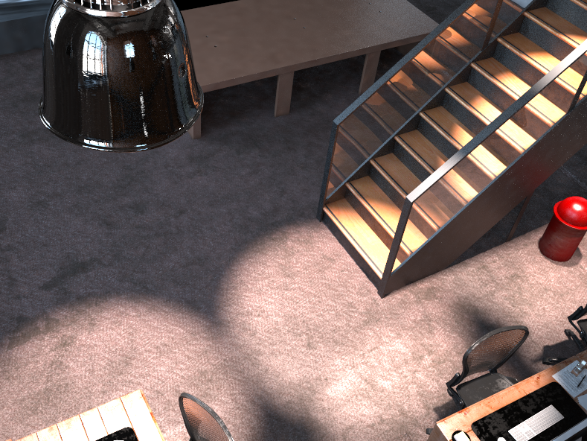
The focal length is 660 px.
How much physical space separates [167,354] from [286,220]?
2011 mm

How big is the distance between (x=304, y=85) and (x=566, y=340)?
15.0 feet

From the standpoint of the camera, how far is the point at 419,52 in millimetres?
6030

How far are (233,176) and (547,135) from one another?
329 centimetres

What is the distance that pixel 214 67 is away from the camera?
7.58 metres

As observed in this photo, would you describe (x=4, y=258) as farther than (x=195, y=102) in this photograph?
Yes

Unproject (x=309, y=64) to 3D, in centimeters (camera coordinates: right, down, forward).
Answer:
(19, -188, 792)

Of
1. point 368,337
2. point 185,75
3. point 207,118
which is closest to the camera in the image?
point 185,75

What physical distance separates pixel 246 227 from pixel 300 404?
2.06 metres

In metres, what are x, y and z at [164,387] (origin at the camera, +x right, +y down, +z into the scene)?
(-1.07, 1.38, 5.46)

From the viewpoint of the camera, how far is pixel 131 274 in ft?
20.5

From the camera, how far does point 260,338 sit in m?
5.90

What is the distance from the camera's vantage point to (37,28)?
28.4 ft

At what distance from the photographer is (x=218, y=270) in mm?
6413

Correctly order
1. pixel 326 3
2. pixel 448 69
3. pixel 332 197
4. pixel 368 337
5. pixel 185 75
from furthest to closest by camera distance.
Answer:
pixel 326 3 > pixel 332 197 > pixel 448 69 > pixel 368 337 > pixel 185 75

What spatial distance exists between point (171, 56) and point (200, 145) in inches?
242

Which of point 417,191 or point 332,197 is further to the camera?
point 332,197

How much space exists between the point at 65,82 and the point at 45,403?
4326 millimetres

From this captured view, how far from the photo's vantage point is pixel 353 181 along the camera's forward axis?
270 inches

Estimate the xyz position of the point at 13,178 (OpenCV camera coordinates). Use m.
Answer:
(-3.02, -0.45, 7.02)

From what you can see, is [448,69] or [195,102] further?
[448,69]

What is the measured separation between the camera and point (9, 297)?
593 centimetres

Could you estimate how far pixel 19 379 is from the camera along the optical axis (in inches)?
212
